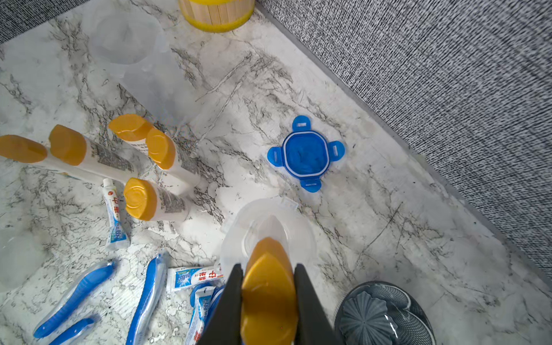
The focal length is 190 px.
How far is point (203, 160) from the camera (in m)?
0.33
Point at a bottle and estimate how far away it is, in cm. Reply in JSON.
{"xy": [83, 153], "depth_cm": 22.0}
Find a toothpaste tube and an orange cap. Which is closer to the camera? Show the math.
Toothpaste tube: pixel (118, 240), depth: about 27.6 cm
Orange cap: pixel (140, 195), depth: about 19.2 cm
Comparison: 19.2 < 27.6
Answer: orange cap
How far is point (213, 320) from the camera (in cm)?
6.2
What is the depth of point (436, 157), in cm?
33.4
